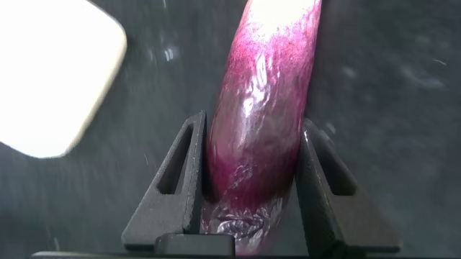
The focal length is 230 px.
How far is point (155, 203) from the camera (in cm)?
8.5
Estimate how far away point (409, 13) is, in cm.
12.2
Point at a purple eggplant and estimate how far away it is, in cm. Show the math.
Pixel: (266, 108)
Opposite edges: (213, 116), (300, 130)
Apparent span = sqrt((300 - 213)**2 + (130 - 116)**2) = 88 px
True span ~ 4.5 cm
Depth = focal length * true span / apparent span = 230 * 4.5 / 88 = 11.8 cm
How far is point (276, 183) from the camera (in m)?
0.116
